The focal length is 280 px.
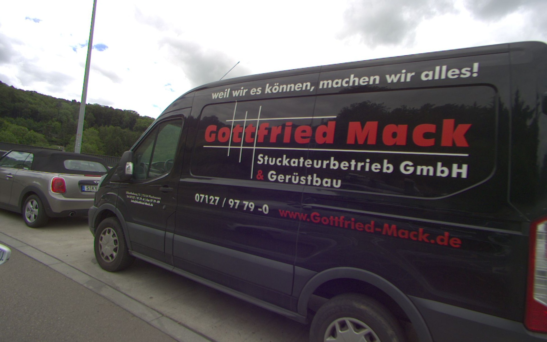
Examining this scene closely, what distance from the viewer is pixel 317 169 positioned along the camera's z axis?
224 cm

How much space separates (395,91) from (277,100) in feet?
3.15

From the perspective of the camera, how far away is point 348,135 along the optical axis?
215 cm

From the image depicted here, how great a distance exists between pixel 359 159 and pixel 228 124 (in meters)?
1.32

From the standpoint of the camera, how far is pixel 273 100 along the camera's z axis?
8.03 ft

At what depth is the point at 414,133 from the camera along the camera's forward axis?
6.29ft

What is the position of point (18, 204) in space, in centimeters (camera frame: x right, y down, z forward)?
(-498, 48, 546)

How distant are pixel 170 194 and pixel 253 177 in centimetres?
107

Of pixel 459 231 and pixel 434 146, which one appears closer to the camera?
pixel 459 231

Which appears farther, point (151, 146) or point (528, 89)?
point (151, 146)

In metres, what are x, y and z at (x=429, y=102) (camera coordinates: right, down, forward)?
(1.01, -0.48, 1.84)

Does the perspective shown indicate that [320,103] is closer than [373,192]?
No

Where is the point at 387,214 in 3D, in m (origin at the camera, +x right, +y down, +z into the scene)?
(0.77, 0.23, 1.92)

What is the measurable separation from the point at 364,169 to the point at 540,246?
3.41 ft

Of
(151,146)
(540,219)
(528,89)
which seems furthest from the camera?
(151,146)

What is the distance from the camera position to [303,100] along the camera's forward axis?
2380mm

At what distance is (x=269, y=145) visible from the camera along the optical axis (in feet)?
8.10

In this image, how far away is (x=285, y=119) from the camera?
240 cm

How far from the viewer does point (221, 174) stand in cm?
273

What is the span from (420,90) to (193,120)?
85.3 inches

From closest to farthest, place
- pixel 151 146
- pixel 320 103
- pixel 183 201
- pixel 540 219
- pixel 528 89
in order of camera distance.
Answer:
1. pixel 540 219
2. pixel 528 89
3. pixel 320 103
4. pixel 183 201
5. pixel 151 146

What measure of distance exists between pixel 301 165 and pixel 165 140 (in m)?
1.90

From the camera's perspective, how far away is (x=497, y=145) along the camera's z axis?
5.39ft
